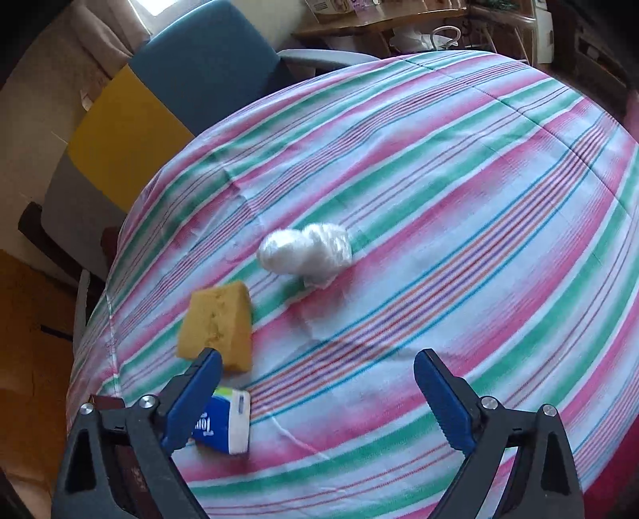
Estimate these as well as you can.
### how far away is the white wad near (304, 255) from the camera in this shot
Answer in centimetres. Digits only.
16.6

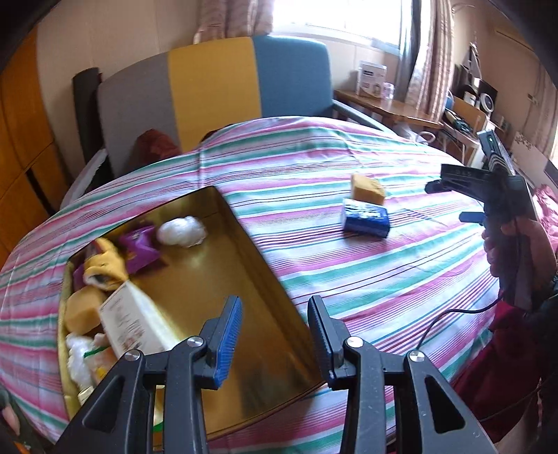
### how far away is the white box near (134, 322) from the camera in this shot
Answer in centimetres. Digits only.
15.5

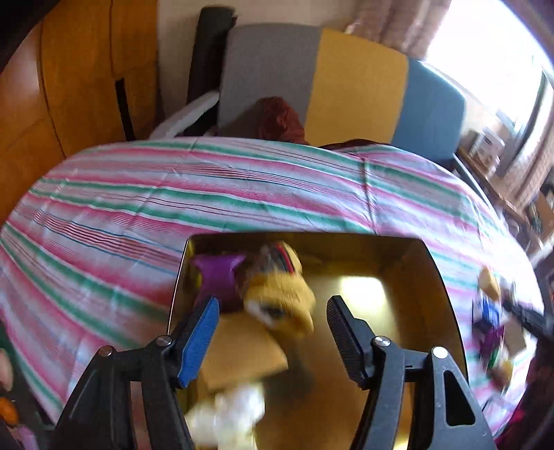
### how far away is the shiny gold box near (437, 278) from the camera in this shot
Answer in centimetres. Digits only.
18.7

